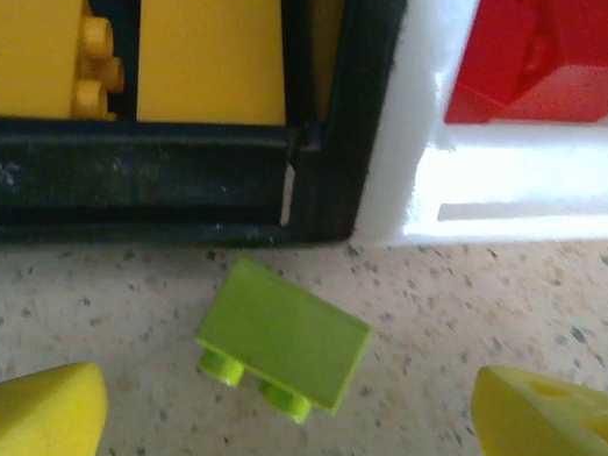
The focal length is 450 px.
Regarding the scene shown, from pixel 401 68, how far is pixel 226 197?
40mm

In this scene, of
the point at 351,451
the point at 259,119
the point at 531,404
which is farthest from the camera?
the point at 351,451

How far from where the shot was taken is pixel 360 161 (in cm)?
8.5

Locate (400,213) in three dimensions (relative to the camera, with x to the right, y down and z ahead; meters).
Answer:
(0.020, -0.003, 0.095)

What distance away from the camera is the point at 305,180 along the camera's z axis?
3.43 inches

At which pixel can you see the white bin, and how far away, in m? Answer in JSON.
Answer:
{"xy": [514, 194], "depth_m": 0.100}

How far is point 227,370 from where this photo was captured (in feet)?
0.29

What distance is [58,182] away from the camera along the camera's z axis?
0.08 meters

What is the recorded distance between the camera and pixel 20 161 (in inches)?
3.13

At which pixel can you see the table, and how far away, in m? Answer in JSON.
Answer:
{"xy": [514, 305], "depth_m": 0.136}

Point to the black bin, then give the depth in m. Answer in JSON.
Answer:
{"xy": [95, 177], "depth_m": 0.084}

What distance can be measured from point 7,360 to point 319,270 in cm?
8.2

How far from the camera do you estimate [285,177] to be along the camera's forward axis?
0.09 metres

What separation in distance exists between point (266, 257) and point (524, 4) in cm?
9.8

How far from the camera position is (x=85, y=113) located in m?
0.10

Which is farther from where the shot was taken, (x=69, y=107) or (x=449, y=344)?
(x=449, y=344)

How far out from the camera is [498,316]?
5.27 inches

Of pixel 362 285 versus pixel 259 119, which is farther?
pixel 362 285

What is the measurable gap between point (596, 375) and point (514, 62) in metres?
0.09

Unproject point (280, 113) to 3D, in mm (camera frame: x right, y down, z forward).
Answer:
(-5, -25, 98)
